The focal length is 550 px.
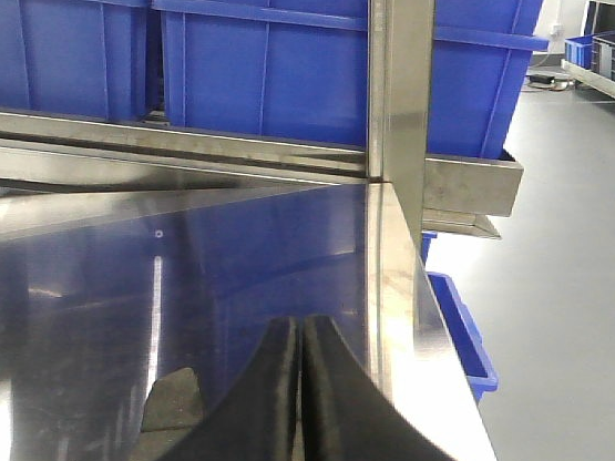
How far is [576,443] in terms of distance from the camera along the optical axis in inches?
49.69

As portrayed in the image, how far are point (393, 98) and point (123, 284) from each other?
13.21 inches

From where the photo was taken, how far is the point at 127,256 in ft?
1.580

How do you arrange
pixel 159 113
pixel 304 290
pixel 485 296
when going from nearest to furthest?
pixel 304 290 → pixel 159 113 → pixel 485 296

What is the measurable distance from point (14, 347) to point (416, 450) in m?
0.366

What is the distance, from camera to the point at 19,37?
654 mm

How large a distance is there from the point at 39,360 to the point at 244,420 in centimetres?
32.7

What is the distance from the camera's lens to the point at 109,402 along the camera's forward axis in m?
0.320

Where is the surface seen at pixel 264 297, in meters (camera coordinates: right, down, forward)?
(-0.033, 0.051, 0.418)

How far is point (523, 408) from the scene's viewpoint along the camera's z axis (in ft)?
4.445

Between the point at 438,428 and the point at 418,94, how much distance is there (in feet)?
1.247

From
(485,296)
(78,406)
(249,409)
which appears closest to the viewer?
(249,409)

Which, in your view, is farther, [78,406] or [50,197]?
[50,197]

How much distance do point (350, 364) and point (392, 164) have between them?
1.768 ft

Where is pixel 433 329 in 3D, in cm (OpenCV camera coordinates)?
(8.6, 6.8, 37.8)

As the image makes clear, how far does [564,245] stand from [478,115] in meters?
1.576

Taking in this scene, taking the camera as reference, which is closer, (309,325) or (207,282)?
(309,325)

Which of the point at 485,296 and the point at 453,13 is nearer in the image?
the point at 453,13

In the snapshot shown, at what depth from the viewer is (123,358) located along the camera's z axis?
0.355 meters

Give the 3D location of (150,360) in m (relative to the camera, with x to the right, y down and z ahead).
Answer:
(-0.101, 0.084, 0.353)

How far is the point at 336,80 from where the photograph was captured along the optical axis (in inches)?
26.50

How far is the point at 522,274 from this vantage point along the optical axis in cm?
189.0

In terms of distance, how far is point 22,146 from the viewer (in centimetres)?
63.3
